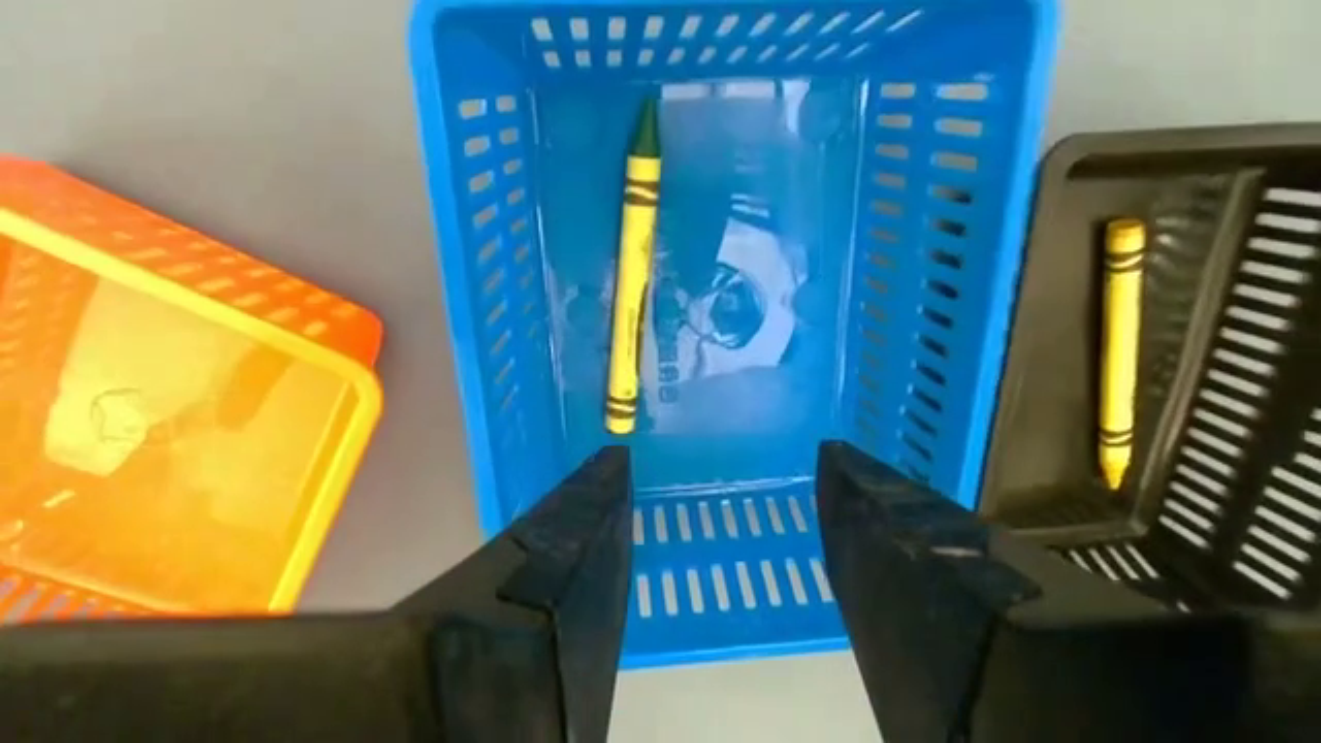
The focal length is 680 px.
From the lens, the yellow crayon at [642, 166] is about 6.6 in away.
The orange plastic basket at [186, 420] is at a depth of 7.5 in.
